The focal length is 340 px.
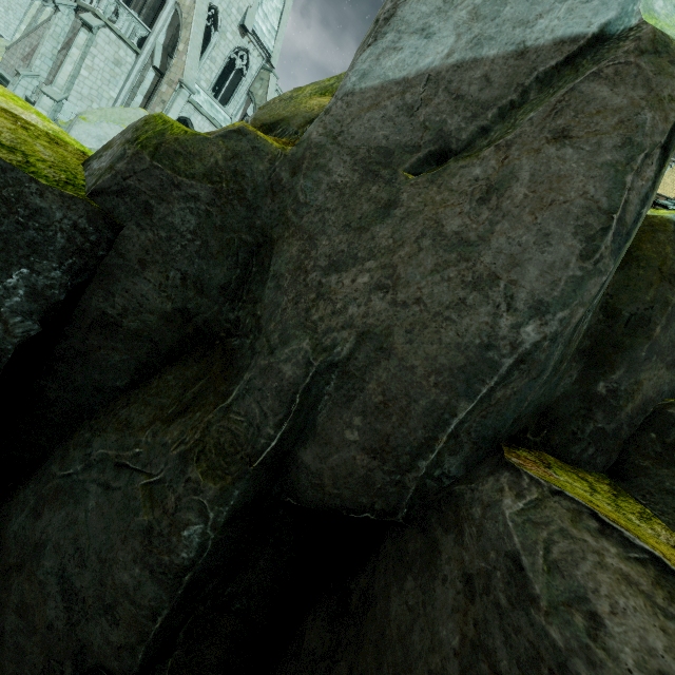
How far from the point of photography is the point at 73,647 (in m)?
2.27

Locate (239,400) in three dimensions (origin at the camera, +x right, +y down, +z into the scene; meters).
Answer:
(-0.60, 0.39, 2.09)

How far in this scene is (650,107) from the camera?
1686 mm

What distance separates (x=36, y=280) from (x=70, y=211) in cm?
52

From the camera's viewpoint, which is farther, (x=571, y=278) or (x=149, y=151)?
(x=149, y=151)

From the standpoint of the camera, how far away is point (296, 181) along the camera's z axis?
7.59 feet

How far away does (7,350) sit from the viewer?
7.61ft

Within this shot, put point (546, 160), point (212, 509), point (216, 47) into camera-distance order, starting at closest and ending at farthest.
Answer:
point (546, 160)
point (212, 509)
point (216, 47)

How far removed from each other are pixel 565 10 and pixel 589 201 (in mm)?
1226

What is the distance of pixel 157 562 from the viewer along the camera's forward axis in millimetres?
2049

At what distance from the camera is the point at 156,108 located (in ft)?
66.0

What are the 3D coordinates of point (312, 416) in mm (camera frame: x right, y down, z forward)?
(-151, 477, 2051)

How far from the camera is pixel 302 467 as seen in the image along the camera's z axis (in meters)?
2.07

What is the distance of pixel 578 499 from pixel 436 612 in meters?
0.72

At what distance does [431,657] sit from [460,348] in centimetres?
127

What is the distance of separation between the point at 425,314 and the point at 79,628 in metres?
3.03

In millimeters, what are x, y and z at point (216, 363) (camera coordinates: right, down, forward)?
(-881, 189, 2463)

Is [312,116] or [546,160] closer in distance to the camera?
[546,160]

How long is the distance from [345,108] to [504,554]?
8.79ft

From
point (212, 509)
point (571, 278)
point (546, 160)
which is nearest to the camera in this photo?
point (571, 278)

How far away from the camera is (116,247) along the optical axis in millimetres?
2369

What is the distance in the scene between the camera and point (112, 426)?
249 cm

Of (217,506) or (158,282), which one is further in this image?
(158,282)
